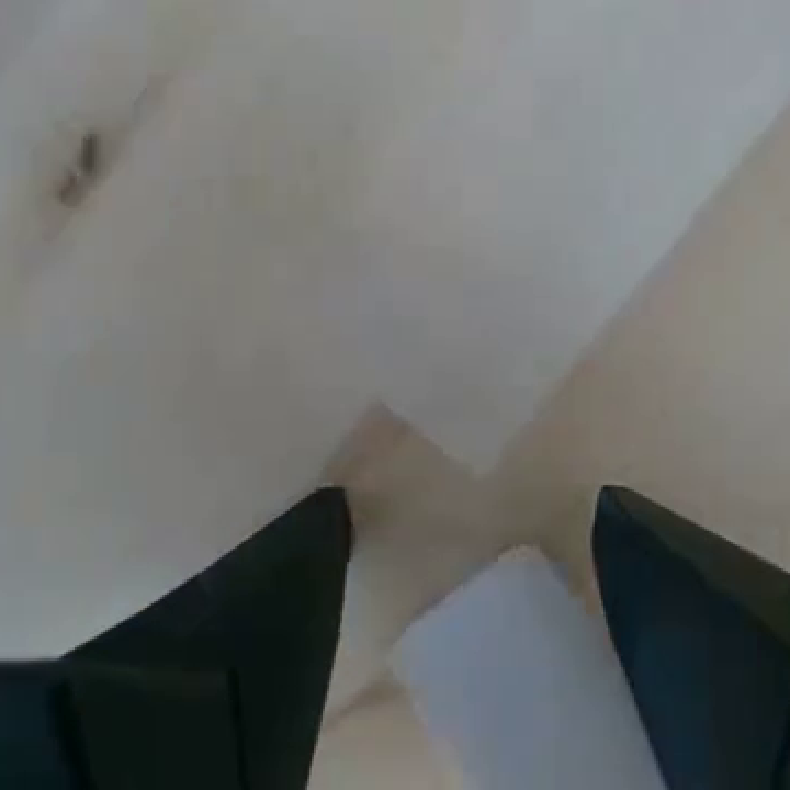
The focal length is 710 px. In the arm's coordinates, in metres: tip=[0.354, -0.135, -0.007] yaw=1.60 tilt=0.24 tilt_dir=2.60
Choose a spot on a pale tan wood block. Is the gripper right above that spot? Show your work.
Pale tan wood block: pixel (492, 639)
Where the gripper would land: (465, 512)
Error right in the picture ≈ 0.003 m
Error up in the picture ≈ -0.020 m
Picture right, in the arm's axes = (cos(yaw), sin(yaw)) = (cos(1.60), sin(1.60)) = (-0.029, 1.000)
Picture up, in the arm's axes = (-sin(yaw), cos(yaw)) = (-1.000, -0.029)
Move = error right × picture right + error up × picture up = 0.003 × (-0.029, 1.000) + (-0.020) × (-1.000, -0.029) = (0.020, 0.004) m
New position = tip + move = (0.354, -0.135) + (0.020, 0.004) = (0.374, -0.131) m
Distance to move = √(0.020² + 0.004²) = 0.02040 m
Lined up (within 0.02 m)? 0.02040 ≥ 0.02, so no
